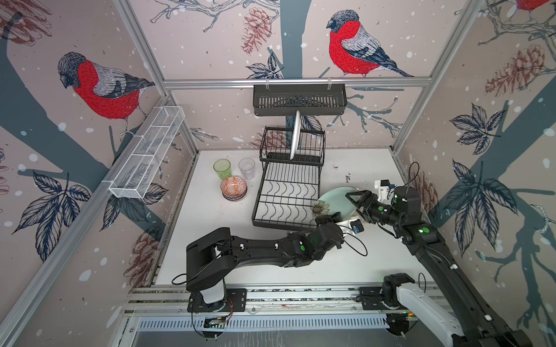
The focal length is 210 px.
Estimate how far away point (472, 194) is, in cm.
74.7
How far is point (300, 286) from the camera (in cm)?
78.0
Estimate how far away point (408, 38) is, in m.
0.84
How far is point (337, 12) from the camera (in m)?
0.78
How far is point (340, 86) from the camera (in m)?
0.93
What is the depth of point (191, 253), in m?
0.47
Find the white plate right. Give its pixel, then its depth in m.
(296, 133), 0.783 m
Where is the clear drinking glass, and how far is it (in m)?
(247, 166), 1.129 m
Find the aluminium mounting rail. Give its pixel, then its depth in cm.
(397, 300), 63.8 cm
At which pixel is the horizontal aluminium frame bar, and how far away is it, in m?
(253, 84), 0.927 m
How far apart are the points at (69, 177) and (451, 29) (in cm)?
135.2
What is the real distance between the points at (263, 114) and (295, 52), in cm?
28.9
